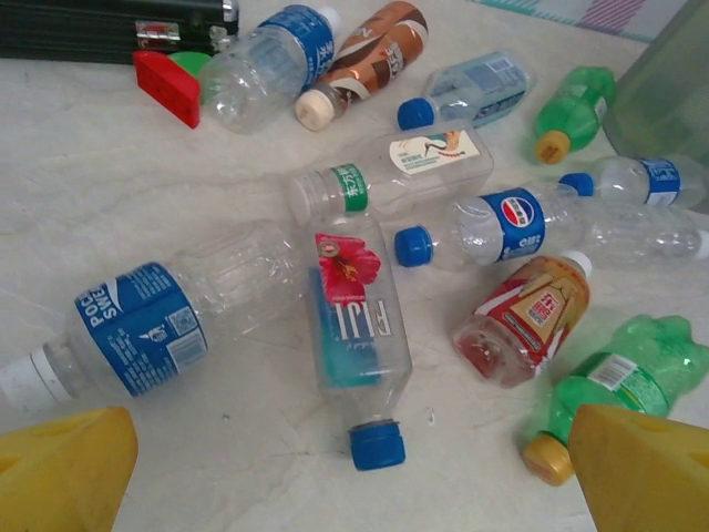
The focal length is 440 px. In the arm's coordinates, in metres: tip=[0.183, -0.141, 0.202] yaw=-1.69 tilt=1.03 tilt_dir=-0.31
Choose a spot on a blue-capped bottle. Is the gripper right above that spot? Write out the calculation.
Blue-capped bottle: pixel (360, 348)
Going straight down, the gripper lands at: (252, 492)
Gap right in the image ≈ 0.048 m
Gap up in the image ≈ 0.071 m
Image right, in the arm's axes = (cos(yaw), sin(yaw)) = (cos(-1.69), sin(-1.69)) = (-0.119, -0.993)
Image up, in the arm's axes = (-sin(yaw), cos(yaw)) = (0.993, -0.119)
Move = gap right · image right + gap up · image up = 0.048 · (-0.119, -0.993) + 0.071 · (0.993, -0.119) = (0.065, -0.056) m
Target = tip + move = (0.183, -0.141) + (0.065, -0.056) = (0.248, -0.197) m
Length of the move = √(0.065² + (-0.056)²) = 0.086 m
Lined up (within 0.02 m)? 0.086 ≥ 0.02, so no
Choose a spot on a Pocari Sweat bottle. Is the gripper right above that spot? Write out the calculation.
Pocari Sweat bottle: pixel (144, 326)
Going straight down, the gripper lands at: (252, 492)
Gap right in the image ≈ -0.067 m
Gap up in the image ≈ 0.068 m
Image right, in the arm's axes = (cos(yaw), sin(yaw)) = (cos(-1.69), sin(-1.69)) = (-0.119, -0.993)
Image up, in the arm's axes = (-sin(yaw), cos(yaw)) = (0.993, -0.119)
Move = gap right · image right + gap up · image up = -0.067 · (-0.119, -0.993) + 0.068 · (0.993, -0.119) = (0.075, 0.058) m
Target = tip + move = (0.183, -0.141) + (0.075, 0.058) = (0.258, -0.083) m
Length of the move = √(0.075² + 0.058²) = 0.095 m
Lined up (within 0.02 m)? 0.095 ≥ 0.02, so no
